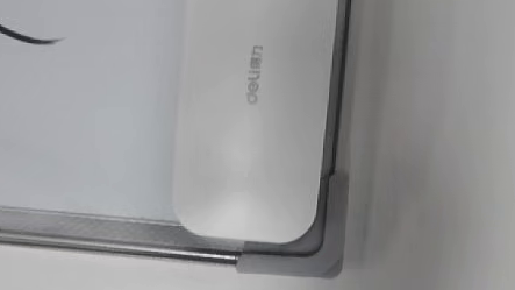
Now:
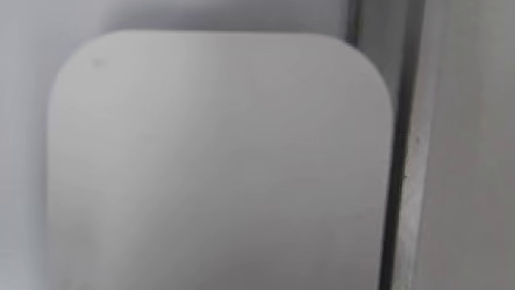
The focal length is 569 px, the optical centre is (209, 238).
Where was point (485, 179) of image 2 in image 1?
[397, 26]
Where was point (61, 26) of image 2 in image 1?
out of view
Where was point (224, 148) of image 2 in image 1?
out of view
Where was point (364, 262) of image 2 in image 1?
[331, 17]
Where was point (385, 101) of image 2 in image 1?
out of view
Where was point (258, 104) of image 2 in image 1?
out of view
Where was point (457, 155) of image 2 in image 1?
[383, 13]
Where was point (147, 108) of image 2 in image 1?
out of view
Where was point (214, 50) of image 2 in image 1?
out of view
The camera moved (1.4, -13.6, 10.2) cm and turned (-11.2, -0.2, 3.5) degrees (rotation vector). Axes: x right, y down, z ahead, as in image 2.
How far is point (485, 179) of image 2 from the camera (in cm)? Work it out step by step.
In image 1: (397, 26)
Lens distortion: small
Corrected for the turn = (397, 26) rotated by (11.2, 0.2, -3.5) degrees = (400, -126)
Disparity in y = -126 - 179 = -305 px
Pixels from centre = -126 - 238 = -364 px
Depth = (focal length × move down - pixels from centre × move ahead) / disparity = (569 × (-13.6) - (-364) × 10.2) / (-305) = (-7738.4 - (-3712.8)) / (-305) = -4025.6 / (-305) = 13.2 cm
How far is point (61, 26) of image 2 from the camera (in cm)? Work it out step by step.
In image 1: out of view, so can't triangulate
Depth ≈ 12.9 cm
